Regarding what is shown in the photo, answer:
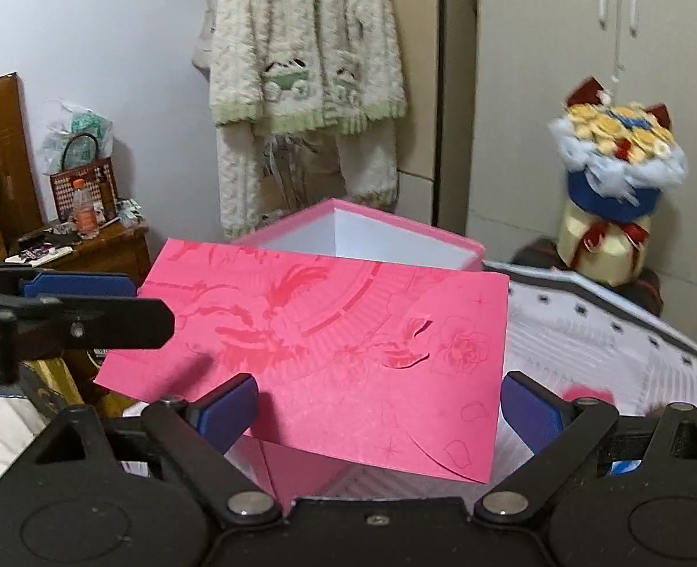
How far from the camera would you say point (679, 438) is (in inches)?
2.52

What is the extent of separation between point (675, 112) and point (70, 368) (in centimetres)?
176.6

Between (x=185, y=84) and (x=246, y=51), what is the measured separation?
66.5 cm

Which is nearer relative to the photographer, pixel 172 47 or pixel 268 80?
pixel 268 80

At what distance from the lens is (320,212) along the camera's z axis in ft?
1.673

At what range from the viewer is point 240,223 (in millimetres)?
1151

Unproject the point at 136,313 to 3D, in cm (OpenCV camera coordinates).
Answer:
(-7.6, 1.1, 14.1)

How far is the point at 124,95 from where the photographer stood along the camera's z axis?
1.271 m

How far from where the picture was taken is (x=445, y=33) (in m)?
0.762

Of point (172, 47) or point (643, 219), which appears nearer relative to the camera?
point (643, 219)

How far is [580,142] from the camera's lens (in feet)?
2.121

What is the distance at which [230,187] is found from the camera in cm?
110.9

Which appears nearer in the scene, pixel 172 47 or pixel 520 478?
pixel 520 478

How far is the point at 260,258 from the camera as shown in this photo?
0.651ft

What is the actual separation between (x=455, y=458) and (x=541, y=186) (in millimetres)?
1007

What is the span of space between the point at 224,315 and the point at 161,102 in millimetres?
1522

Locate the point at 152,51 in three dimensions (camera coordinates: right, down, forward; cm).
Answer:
(-71.5, -81.9, 126.7)

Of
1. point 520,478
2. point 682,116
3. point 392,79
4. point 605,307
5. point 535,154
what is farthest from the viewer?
point 392,79

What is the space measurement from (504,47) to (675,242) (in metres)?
0.625

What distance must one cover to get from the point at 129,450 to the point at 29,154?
1.546 meters

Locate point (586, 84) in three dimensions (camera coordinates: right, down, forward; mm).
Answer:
(466, -398, 696)

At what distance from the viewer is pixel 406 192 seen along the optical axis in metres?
1.410

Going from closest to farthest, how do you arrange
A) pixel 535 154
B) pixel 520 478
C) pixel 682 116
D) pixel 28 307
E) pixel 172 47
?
pixel 520 478 → pixel 28 307 → pixel 682 116 → pixel 535 154 → pixel 172 47
